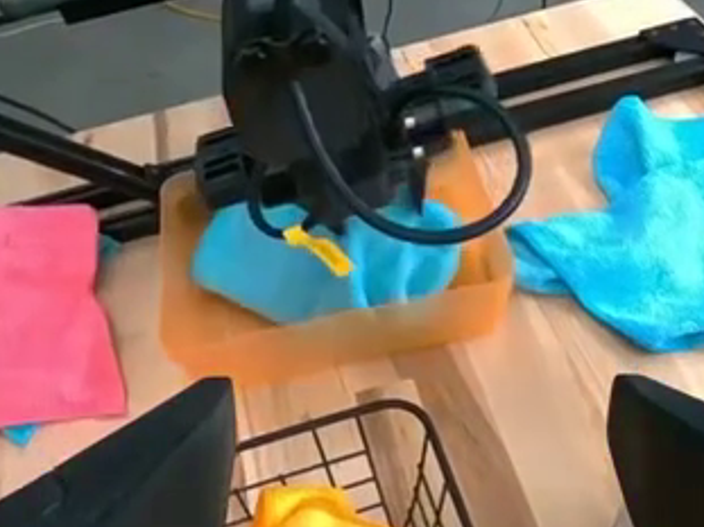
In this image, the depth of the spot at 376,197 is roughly 38.1 cm.
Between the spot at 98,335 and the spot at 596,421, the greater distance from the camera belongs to the spot at 98,335.
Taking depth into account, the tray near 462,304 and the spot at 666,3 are 49.1 cm apart.
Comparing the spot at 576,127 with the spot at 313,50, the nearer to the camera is the spot at 313,50.
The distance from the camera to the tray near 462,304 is 51.0 cm.
